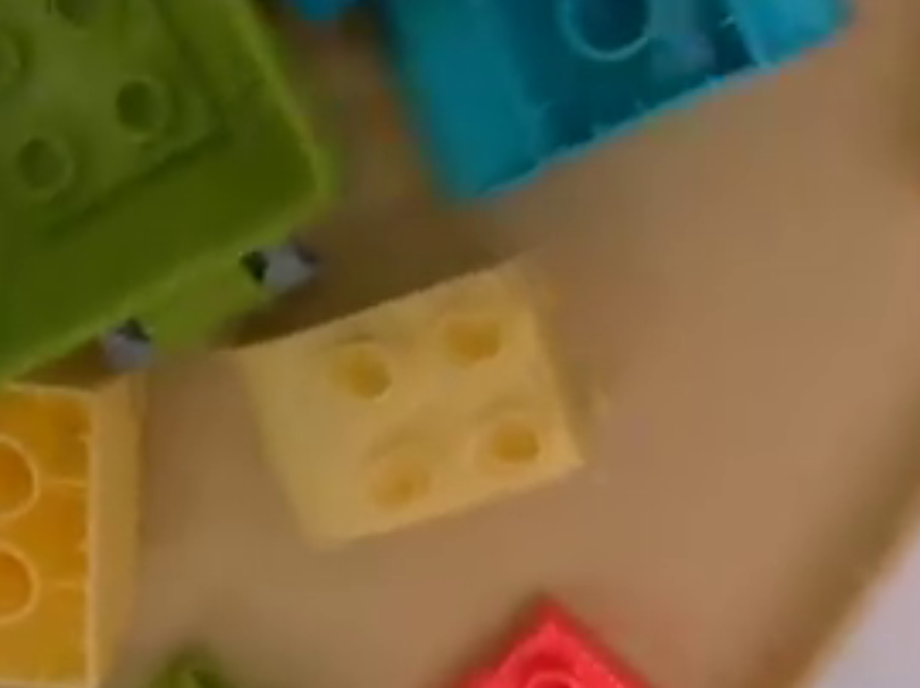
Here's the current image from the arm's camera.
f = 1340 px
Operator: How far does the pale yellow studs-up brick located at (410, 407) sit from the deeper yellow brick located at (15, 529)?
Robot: Looks like 63 mm.
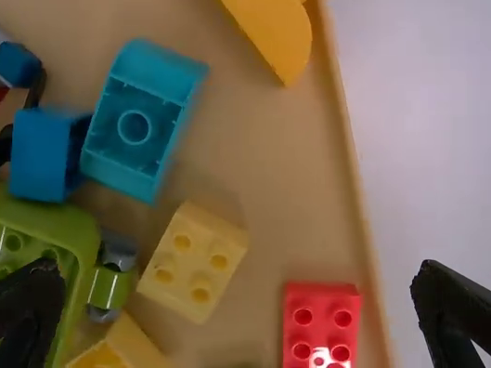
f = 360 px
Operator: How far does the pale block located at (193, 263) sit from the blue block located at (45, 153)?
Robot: Looks like 70 mm.
